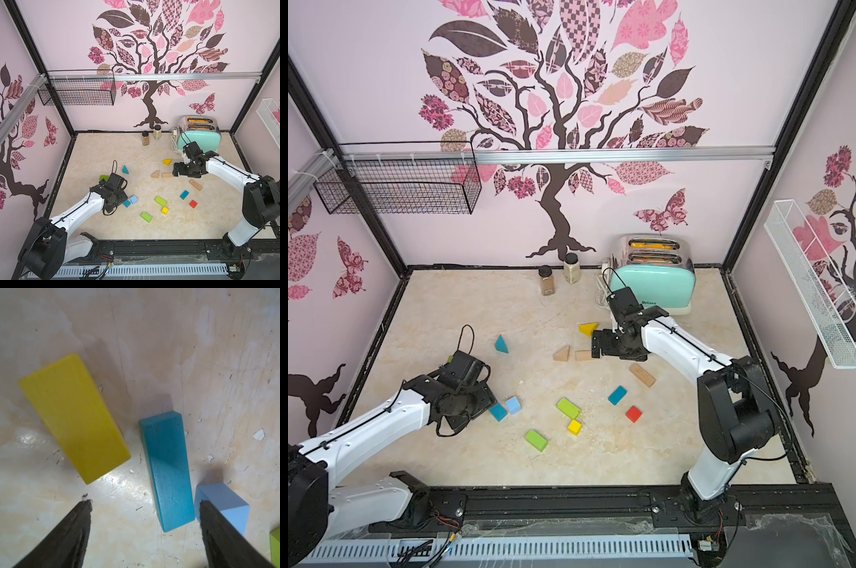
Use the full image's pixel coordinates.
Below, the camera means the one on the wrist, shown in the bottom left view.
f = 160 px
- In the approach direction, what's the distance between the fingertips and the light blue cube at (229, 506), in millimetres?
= 18
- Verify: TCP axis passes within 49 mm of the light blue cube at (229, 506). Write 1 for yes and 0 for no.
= 0
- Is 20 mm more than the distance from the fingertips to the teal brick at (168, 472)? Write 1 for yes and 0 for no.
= 0
